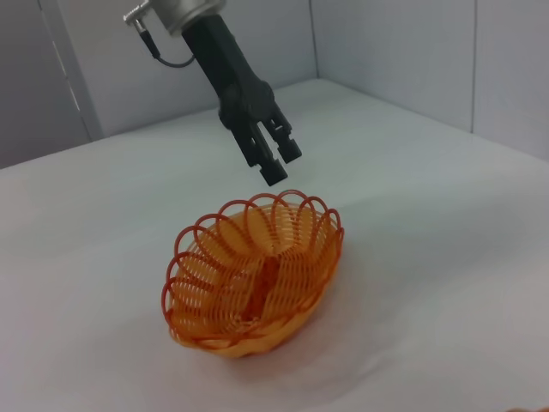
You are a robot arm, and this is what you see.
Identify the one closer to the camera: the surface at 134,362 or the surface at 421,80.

The surface at 134,362.

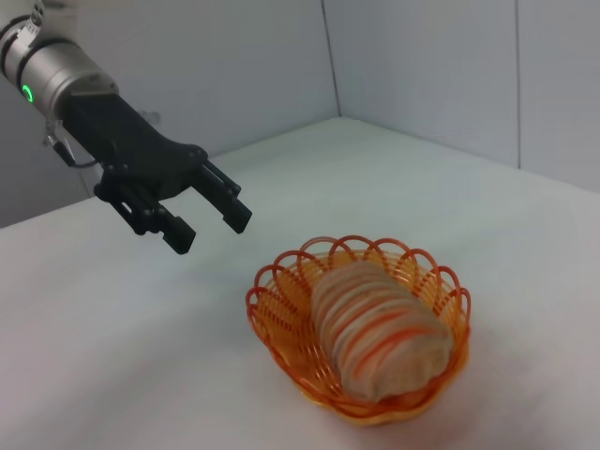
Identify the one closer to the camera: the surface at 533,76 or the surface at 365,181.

The surface at 533,76.

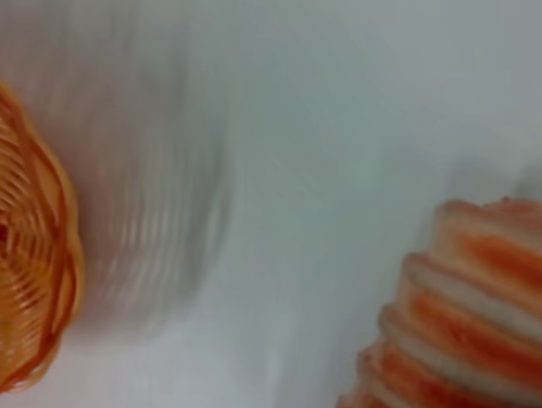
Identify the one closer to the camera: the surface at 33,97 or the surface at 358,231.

The surface at 358,231.

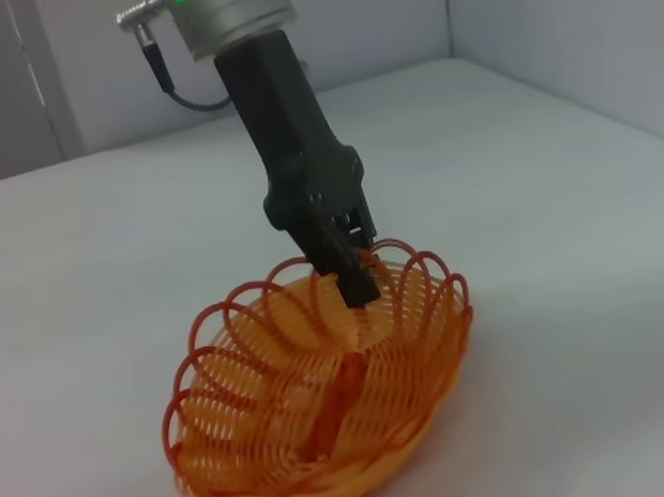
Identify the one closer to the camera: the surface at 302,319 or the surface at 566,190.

The surface at 302,319.

